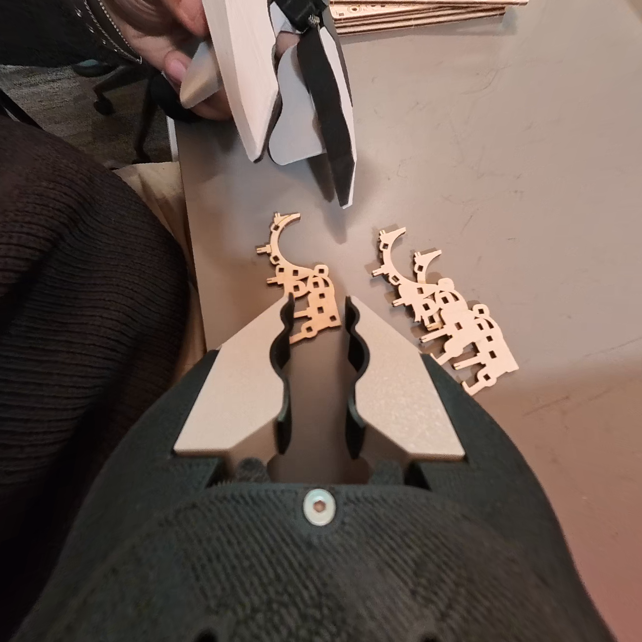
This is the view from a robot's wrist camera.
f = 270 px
### Compute the depth of point (267, 351) in camera coordinates. Use inches. No need to be exact. Return JSON.
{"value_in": 4}

### Determine whether point (43, 90) is positioned at a distance of less than 30 inches from the camera. Return JSON.
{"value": false}

### How far is point (66, 391) from where the picture was taken in inches? No need to be exact. Return JSON.
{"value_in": 6}

### What's the depth to point (561, 276) in inches? No need to be exact. Return JSON.
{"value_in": 6}

